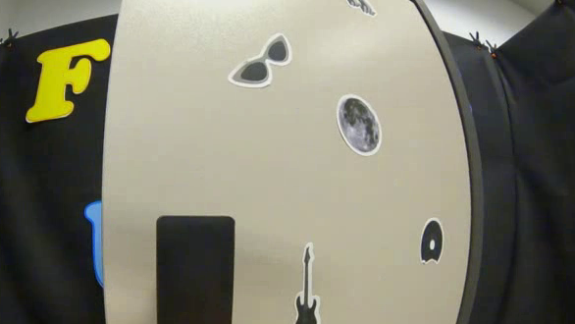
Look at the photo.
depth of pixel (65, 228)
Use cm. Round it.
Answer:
66 centimeters.
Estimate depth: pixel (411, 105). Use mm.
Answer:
210 millimeters.
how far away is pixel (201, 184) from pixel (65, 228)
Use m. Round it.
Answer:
0.77 meters.
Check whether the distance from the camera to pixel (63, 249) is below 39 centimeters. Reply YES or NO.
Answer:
NO.
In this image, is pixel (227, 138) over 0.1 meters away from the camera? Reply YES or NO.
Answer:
YES.
